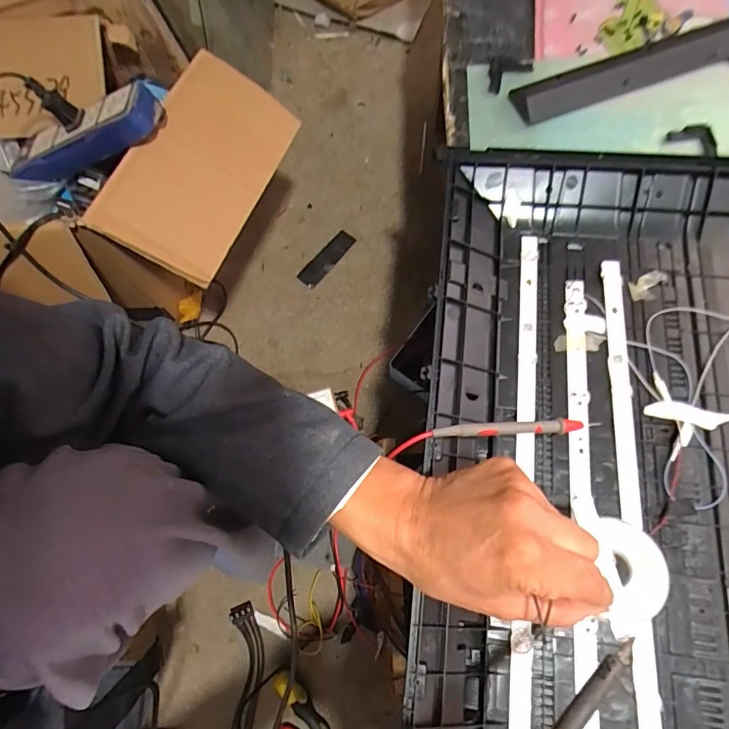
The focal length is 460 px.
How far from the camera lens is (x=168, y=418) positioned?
0.306m

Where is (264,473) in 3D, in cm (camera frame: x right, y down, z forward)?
(-6.3, 6.9, 29.3)

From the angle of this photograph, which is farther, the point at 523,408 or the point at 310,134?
the point at 310,134

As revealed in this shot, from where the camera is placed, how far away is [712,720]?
1.032ft

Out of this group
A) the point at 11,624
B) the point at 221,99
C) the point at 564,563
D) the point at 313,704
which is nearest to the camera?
the point at 11,624

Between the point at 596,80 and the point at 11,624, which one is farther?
the point at 596,80

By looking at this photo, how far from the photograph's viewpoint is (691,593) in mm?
340

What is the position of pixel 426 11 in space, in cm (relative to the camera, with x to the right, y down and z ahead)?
(12.2, -70.1, 91.8)

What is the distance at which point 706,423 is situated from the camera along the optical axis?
0.378 m

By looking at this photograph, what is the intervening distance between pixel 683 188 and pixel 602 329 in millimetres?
156

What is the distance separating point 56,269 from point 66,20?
276 millimetres

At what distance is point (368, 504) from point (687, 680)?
263mm

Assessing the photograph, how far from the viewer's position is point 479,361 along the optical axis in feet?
1.308

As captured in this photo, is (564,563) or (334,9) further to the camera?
(334,9)

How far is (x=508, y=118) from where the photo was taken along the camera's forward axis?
0.493 m

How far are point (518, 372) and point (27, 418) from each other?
361 millimetres

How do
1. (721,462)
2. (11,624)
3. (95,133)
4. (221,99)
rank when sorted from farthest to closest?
(221,99) → (95,133) → (721,462) → (11,624)

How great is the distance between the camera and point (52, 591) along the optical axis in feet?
0.672

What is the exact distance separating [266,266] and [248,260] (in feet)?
0.107

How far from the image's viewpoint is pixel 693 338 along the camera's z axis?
403mm

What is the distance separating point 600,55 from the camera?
0.505m

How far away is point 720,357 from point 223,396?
1.336ft

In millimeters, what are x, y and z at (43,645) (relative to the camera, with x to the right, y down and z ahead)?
(-140, 123, 202)
